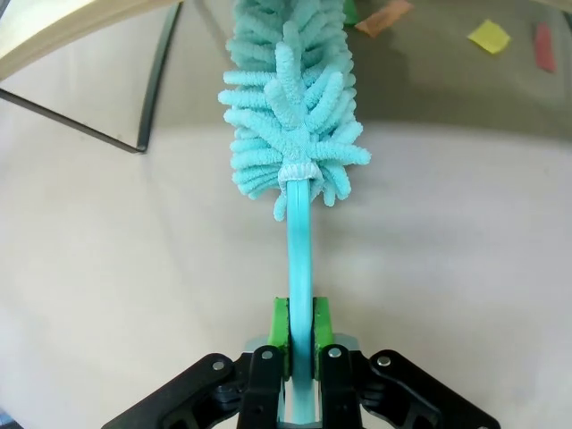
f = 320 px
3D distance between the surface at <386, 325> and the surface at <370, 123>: 13.6 centimeters.
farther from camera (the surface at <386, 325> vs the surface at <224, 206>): The surface at <224, 206>.
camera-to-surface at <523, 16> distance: 18.0 centimeters.
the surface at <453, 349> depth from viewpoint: 18.3 centimeters.
